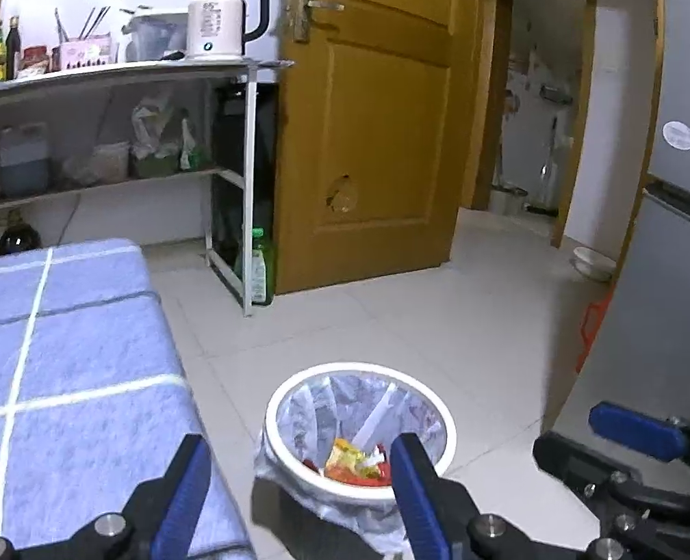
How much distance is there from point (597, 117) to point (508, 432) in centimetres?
203.6

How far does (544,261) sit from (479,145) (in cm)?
99.5

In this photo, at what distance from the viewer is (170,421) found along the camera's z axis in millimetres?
260

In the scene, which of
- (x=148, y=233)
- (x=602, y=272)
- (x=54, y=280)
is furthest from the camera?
(x=602, y=272)

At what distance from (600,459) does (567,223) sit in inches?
101.22

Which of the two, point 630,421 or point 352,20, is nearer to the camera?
point 630,421

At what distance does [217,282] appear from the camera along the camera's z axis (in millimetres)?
1395

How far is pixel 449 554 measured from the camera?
6.8cm

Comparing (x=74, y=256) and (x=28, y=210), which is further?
(x=28, y=210)

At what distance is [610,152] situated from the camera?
1989 mm

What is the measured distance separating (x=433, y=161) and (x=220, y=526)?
1493 mm

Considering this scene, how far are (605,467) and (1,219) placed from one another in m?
1.460

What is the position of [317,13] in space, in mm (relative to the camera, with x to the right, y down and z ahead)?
(-55, -768, 1029)

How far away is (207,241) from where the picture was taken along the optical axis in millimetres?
1499

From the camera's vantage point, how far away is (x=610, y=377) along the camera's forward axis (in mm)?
650

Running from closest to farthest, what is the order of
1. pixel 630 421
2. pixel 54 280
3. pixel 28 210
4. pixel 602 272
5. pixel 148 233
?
pixel 630 421 < pixel 54 280 < pixel 28 210 < pixel 148 233 < pixel 602 272

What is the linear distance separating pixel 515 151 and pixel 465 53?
6.263 ft

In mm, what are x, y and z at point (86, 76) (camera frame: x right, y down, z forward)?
(-579, -503, 769)

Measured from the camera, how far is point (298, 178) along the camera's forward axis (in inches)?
48.23

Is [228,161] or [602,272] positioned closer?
[228,161]

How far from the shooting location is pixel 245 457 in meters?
0.733

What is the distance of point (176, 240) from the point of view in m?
1.467

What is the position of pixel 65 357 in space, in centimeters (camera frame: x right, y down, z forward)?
(-24.3, 6.2, 30.5)
